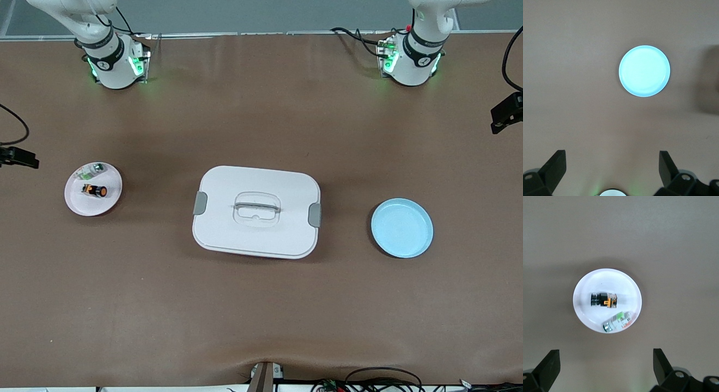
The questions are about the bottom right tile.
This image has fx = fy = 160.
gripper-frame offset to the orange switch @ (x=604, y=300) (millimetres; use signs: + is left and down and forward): (+18, -15, +243)
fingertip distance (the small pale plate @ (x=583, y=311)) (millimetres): 297
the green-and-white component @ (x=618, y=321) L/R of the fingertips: right
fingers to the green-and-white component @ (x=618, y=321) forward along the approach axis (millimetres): 256
